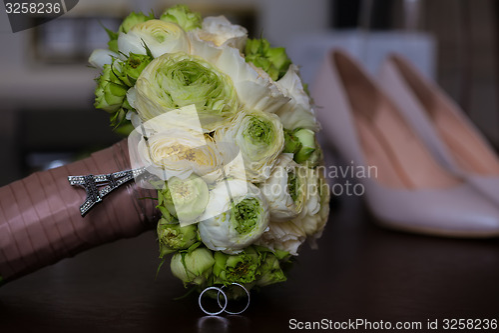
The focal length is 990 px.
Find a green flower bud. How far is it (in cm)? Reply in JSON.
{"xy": [186, 198], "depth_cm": 62.9}
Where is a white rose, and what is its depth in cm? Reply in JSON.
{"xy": [244, 77], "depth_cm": 65.8}
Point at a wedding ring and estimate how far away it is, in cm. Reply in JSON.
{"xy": [227, 300], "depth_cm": 67.2}
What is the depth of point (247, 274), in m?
0.659
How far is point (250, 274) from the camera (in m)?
0.658
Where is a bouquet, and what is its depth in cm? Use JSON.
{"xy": [217, 143], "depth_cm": 64.5}
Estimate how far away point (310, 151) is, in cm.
68.4
